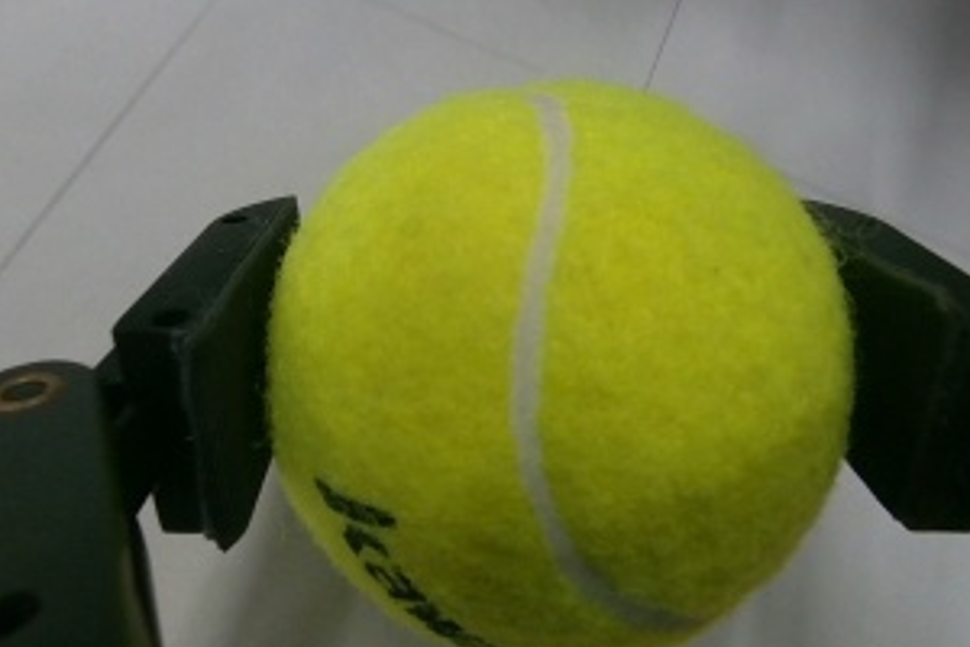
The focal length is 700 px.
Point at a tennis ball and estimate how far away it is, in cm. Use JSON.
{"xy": [564, 331], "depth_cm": 6.3}
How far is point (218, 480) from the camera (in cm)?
7.9
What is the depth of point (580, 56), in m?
0.160
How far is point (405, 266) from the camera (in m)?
0.067
